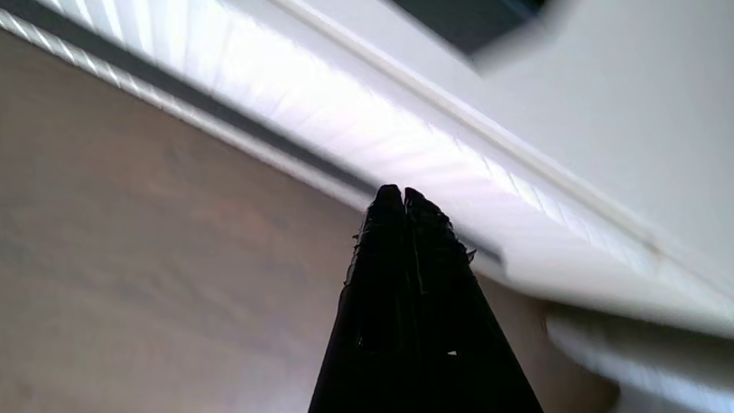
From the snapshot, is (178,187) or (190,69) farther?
(178,187)

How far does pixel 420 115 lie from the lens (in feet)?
0.901

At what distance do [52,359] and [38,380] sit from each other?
1.12 inches

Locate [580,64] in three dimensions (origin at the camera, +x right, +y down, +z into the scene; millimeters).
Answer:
(136, -91, 307)

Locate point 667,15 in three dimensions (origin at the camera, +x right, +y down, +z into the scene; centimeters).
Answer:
(20.9, -13.3, 33.6)

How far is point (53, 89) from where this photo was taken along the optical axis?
0.566 meters

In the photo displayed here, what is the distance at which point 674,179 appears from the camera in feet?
1.119

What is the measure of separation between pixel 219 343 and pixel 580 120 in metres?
0.524

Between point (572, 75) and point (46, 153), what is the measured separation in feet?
1.893

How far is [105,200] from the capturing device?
0.581m

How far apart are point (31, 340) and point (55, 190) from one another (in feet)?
0.597

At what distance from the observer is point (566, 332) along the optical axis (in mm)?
805

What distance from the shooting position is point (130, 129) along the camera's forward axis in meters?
0.596

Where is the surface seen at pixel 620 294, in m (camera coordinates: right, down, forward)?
(0.245, 0.086, 0.454)

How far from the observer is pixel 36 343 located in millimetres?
545

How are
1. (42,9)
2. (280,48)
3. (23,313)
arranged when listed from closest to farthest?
(280,48), (42,9), (23,313)

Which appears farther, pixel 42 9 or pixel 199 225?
pixel 199 225

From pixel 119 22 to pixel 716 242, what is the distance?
0.457 meters

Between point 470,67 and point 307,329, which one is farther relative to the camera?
point 307,329

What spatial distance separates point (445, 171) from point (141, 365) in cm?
48.5

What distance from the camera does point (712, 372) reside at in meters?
0.608

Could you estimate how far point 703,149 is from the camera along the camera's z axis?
35.3cm

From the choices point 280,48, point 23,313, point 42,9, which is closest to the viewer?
point 280,48
